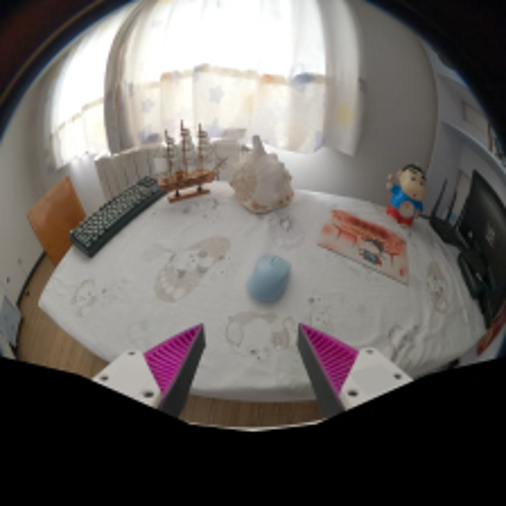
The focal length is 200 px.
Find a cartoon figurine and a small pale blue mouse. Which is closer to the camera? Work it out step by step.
Cartoon figurine: at (407, 199), depth ≈ 47.7 cm
Small pale blue mouse: at (267, 281), depth ≈ 31.5 cm
Comparison: 31.5 < 47.7
Answer: small pale blue mouse
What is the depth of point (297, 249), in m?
0.423
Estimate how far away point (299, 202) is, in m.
0.572
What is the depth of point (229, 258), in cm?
39.2
